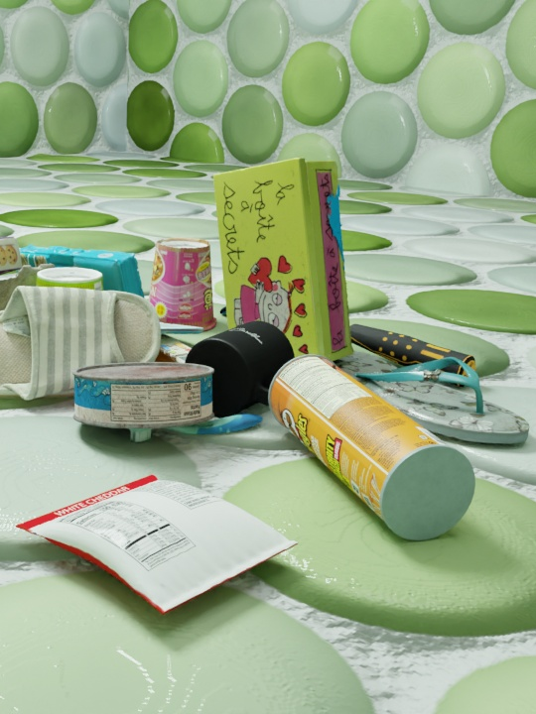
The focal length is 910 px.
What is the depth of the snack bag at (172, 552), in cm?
62.1
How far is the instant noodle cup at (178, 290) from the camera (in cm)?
118.6
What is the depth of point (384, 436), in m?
0.710
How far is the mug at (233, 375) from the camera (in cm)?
89.6
